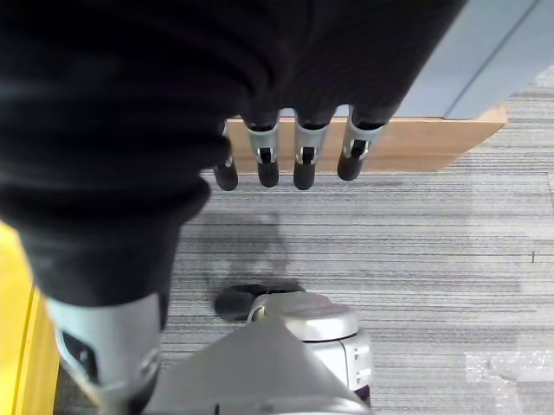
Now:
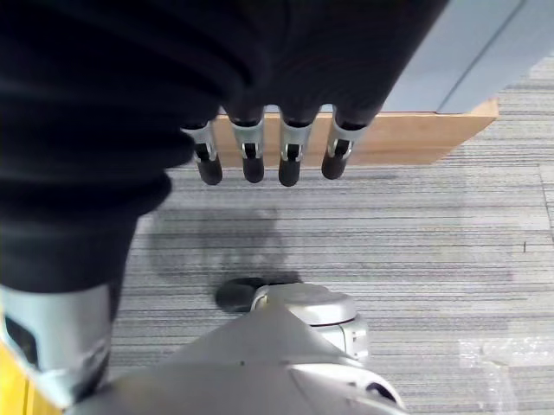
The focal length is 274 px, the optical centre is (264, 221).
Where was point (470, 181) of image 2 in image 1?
[477, 188]
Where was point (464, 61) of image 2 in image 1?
[473, 65]
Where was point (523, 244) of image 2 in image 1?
[531, 254]
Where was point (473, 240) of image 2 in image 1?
[480, 249]
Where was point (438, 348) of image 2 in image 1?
[444, 361]
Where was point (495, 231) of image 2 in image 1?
[503, 240]
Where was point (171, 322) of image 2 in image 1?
[169, 328]
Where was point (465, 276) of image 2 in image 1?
[472, 286]
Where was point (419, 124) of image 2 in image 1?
[425, 130]
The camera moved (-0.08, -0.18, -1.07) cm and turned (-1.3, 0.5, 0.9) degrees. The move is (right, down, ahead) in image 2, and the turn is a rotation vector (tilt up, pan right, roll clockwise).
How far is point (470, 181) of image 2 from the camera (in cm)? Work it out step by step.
Match in image 1: (477, 188)
Lens distortion: small
Without the rotation = (477, 188) rotated by (1.3, -0.5, -0.9) degrees = (473, 179)
Shift in x = 473 - 470 = 3 px, too small to triangulate
Depth ≈ 60.3 cm
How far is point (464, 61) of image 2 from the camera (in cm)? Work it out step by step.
Match in image 1: (473, 65)
Lens distortion: small
Without the rotation = (473, 65) rotated by (1.3, -0.5, -0.9) degrees = (469, 54)
Shift in y = 54 - 61 = -7 px, too small to triangulate
Depth ≈ 32.8 cm
